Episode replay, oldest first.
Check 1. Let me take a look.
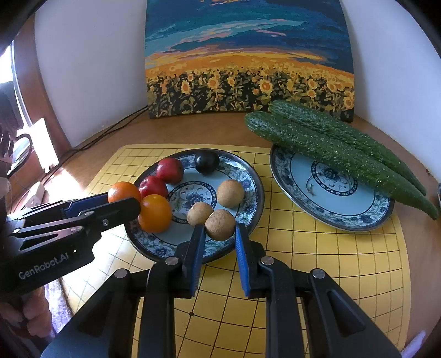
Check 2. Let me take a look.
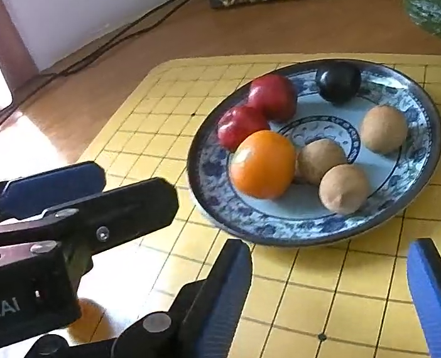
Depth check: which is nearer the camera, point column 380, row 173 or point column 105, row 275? I'd say point column 380, row 173.
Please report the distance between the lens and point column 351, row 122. Roughly 22.2 cm.
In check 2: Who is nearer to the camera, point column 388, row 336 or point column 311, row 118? The nearer one is point column 388, row 336.
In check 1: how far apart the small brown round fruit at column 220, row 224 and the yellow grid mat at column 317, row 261 Approximately 9.3 cm.
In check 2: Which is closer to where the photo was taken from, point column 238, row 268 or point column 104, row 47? Point column 238, row 268 is closest.
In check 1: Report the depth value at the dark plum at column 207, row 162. 18.6 cm.
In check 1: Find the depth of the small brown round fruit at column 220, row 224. Roughly 11.3 cm.
